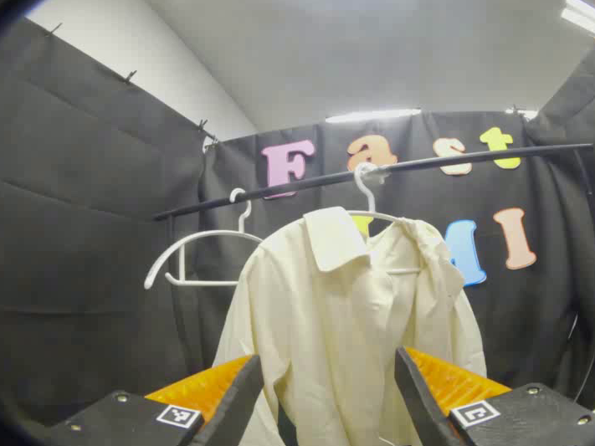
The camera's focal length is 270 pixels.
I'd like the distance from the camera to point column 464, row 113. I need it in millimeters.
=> 1050
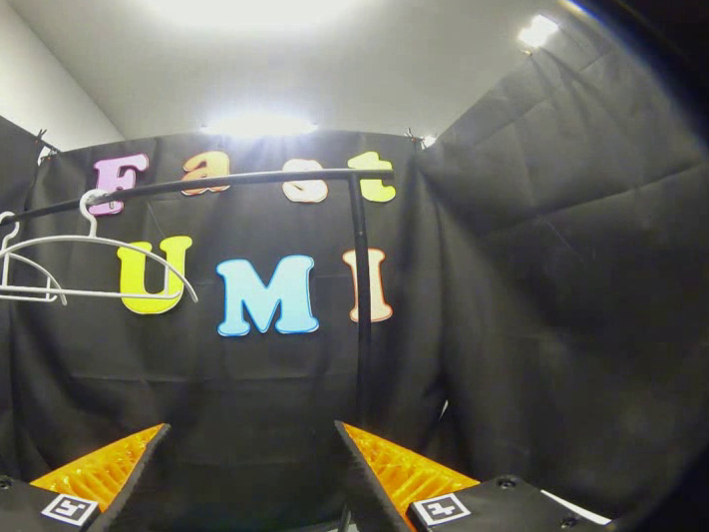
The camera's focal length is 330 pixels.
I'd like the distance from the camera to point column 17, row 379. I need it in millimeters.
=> 579
